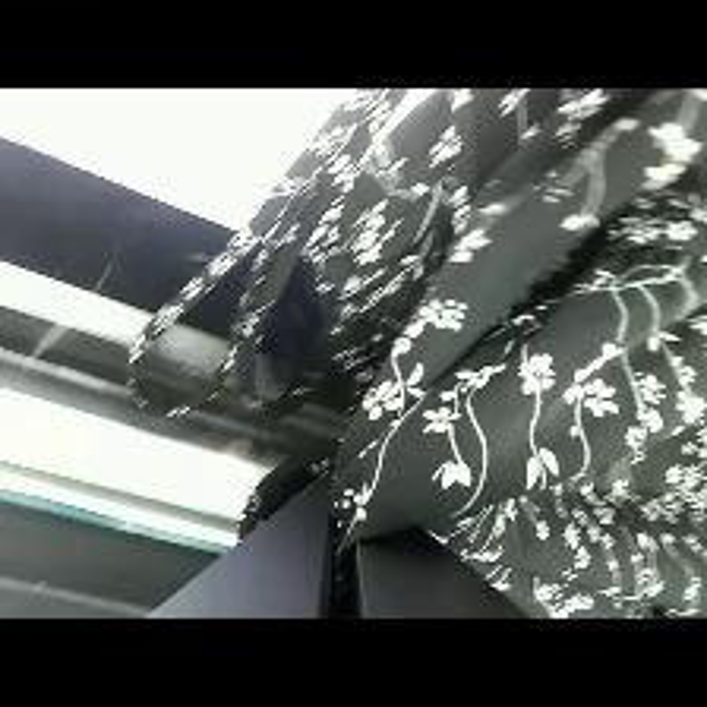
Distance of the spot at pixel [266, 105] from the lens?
~21.7 centimeters
